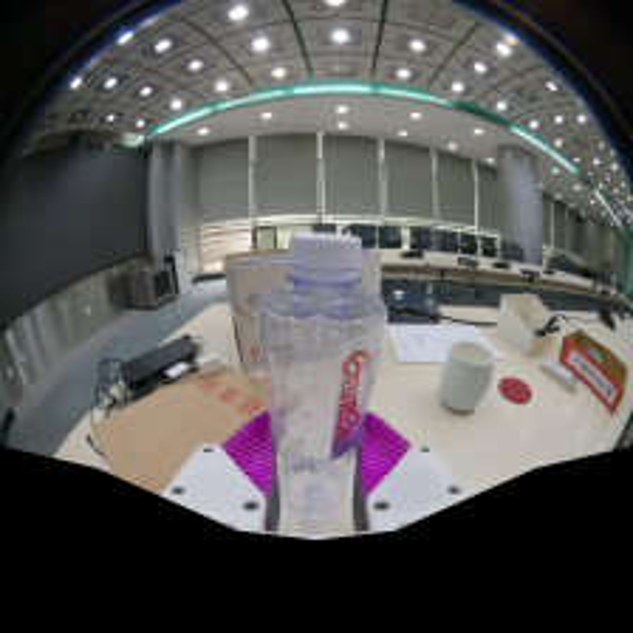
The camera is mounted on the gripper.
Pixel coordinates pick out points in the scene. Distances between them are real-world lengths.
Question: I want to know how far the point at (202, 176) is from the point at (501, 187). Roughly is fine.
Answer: About 6.2 m.

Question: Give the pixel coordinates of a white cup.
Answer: (467, 374)

